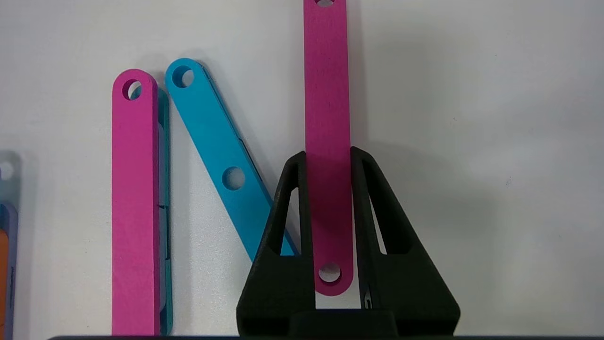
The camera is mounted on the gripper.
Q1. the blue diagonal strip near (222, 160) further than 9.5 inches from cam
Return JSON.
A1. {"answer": false}

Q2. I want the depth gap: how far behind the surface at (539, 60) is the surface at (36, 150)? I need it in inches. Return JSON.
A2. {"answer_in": 1.1}

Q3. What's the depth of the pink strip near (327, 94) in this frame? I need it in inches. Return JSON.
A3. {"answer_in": 4.9}

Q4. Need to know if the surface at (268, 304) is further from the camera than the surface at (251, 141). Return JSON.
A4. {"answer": false}

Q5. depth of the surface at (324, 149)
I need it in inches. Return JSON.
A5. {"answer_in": 4.9}

